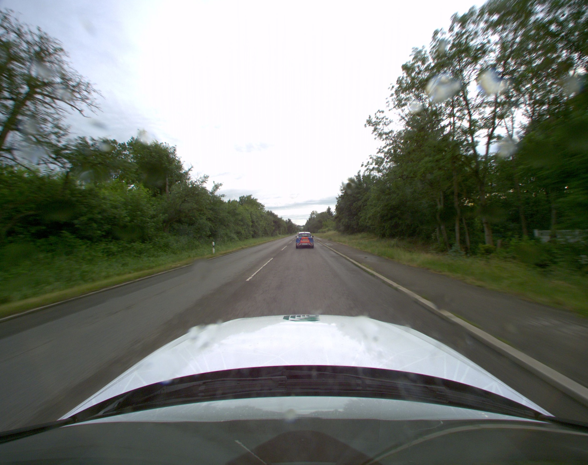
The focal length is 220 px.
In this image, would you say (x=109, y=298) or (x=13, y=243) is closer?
(x=109, y=298)

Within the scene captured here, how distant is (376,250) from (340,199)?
22.8 meters

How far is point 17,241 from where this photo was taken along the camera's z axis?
31.2 ft

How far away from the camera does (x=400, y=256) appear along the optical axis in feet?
34.3

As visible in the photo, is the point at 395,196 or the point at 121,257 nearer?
the point at 121,257

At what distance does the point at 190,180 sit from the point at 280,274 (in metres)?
15.2

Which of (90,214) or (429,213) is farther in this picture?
(429,213)

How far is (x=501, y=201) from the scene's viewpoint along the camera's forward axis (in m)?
19.3

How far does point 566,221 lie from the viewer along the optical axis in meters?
5.88

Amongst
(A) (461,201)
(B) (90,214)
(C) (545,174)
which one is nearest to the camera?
(C) (545,174)

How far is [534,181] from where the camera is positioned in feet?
23.1

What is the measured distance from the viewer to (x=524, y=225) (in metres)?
15.8

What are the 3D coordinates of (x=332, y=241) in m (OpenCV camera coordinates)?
(4.69, 1.41, 29.95)

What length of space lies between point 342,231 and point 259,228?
1970cm

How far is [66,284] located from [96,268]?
163 centimetres

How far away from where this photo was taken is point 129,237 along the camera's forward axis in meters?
15.0

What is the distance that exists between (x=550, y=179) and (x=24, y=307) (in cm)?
1408

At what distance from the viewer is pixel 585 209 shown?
220 inches

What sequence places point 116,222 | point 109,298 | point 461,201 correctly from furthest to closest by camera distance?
point 461,201
point 116,222
point 109,298

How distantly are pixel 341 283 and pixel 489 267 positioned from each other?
13.6 feet

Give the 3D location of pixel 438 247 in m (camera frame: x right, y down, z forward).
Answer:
(10.35, 1.21, 16.24)

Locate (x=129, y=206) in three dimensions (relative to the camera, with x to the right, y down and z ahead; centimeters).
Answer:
(-1166, -169, 1523)

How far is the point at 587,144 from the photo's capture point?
610cm
